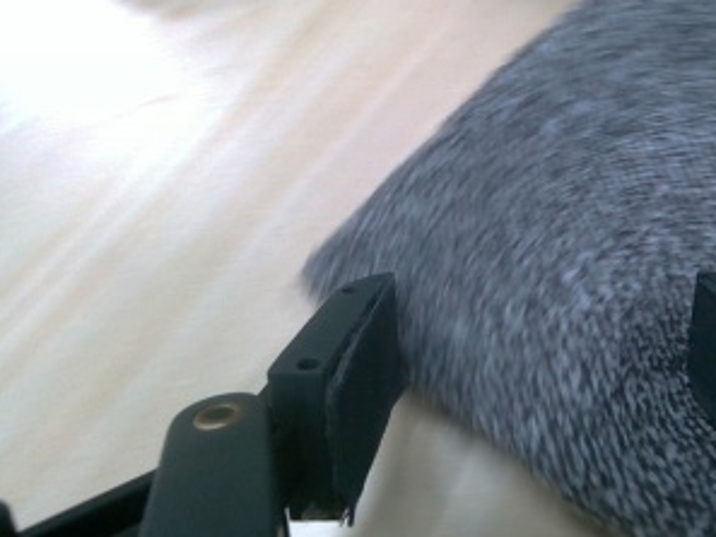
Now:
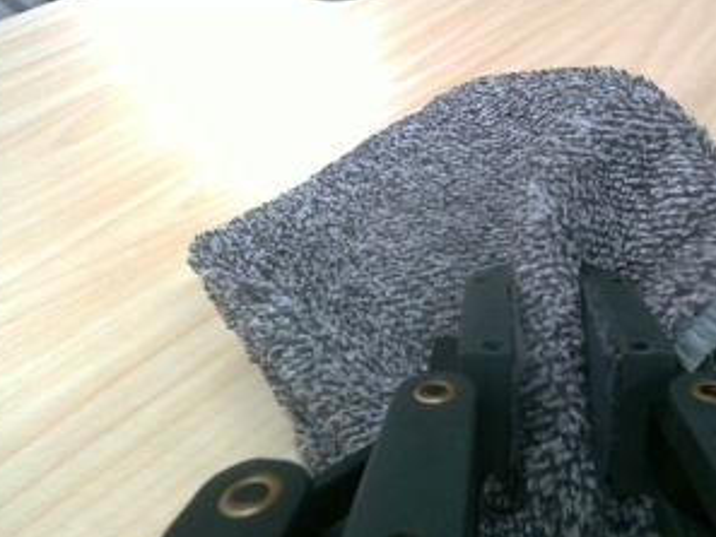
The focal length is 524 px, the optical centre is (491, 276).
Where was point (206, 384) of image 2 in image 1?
out of view
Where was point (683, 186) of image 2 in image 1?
out of view
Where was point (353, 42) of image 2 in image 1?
out of view
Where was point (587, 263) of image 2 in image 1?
moved
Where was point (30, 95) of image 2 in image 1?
out of view
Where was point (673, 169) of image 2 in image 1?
out of view
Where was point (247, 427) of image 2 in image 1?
out of view
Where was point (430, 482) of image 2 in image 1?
on the gripper
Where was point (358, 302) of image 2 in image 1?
out of view
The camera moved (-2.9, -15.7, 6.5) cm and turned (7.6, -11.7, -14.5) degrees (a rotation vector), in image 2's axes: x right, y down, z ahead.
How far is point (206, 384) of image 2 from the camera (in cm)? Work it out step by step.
In image 1: out of view, so can't triangulate
Estimated depth ≈ 15.2 cm
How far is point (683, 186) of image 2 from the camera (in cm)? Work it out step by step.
In image 1: out of view, so can't triangulate
Estimated depth ≈ 10.2 cm
